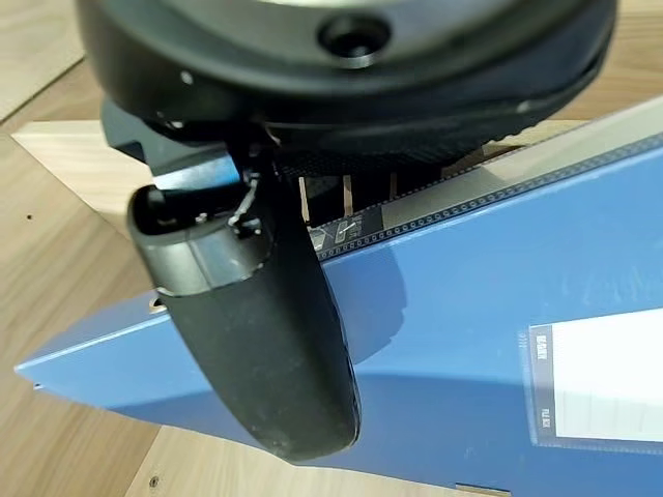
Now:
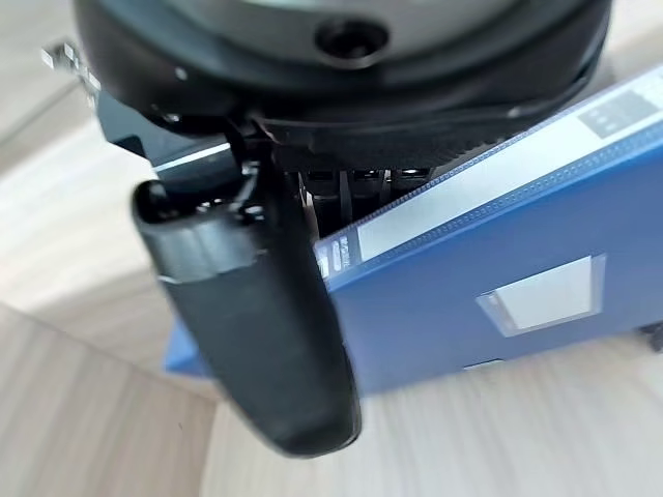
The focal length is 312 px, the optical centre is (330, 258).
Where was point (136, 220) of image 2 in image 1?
on the gripper
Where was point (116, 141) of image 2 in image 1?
on the gripper
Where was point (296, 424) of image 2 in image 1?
on the gripper
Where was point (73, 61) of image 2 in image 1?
hidden
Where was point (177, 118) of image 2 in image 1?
on the gripper
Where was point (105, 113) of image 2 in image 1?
on the gripper
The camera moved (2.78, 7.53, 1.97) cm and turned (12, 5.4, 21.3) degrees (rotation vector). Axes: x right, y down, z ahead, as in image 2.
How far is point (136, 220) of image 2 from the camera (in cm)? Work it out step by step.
Same point in image 1: it moves with the camera, so can't triangulate
Depth by eye ≈ 5.9 cm
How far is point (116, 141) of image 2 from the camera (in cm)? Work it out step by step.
Same point in image 1: it moves with the camera, so can't triangulate
Depth by eye ≈ 6.6 cm
